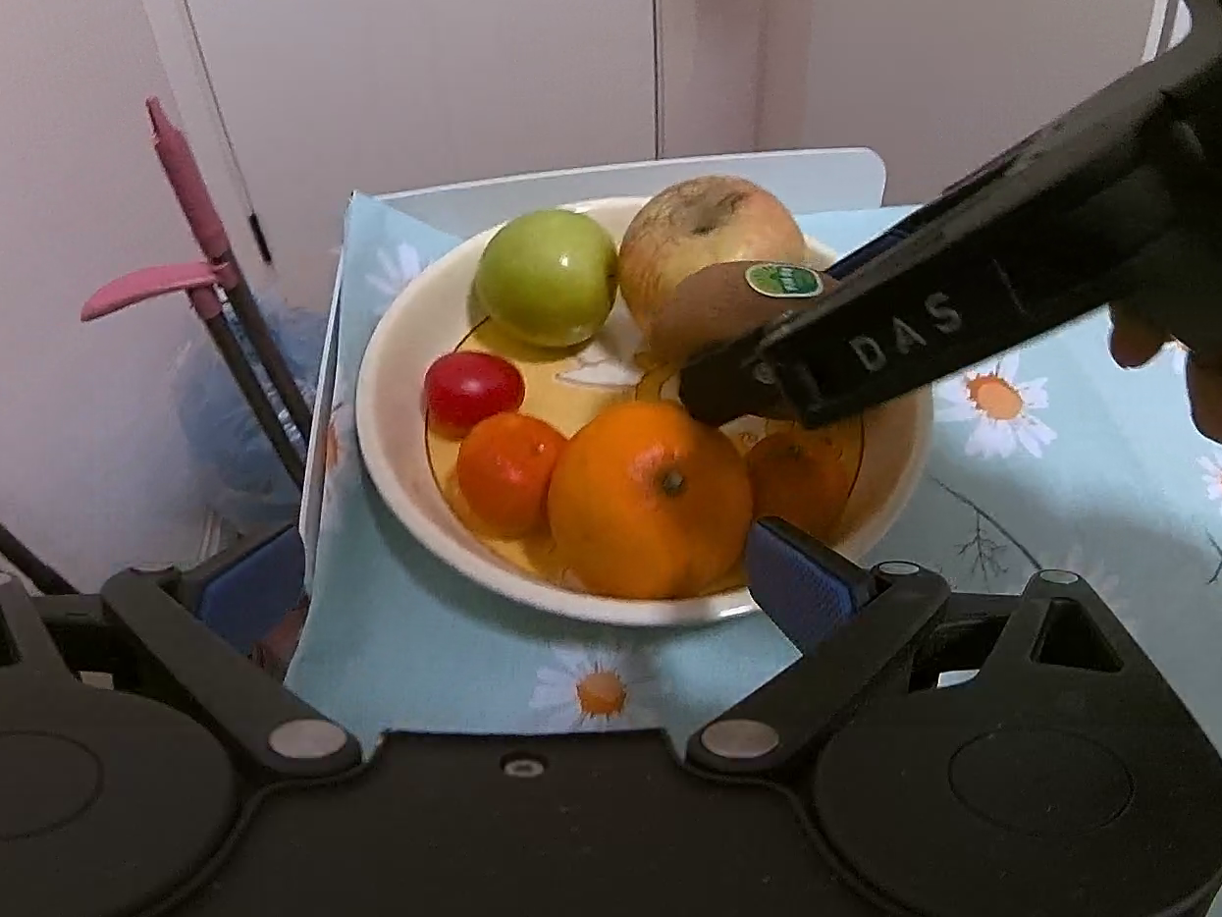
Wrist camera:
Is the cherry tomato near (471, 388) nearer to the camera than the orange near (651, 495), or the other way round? orange
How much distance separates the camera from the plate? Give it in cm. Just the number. 28.6
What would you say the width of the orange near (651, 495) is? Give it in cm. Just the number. 5.7
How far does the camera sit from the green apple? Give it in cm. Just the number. 26.5
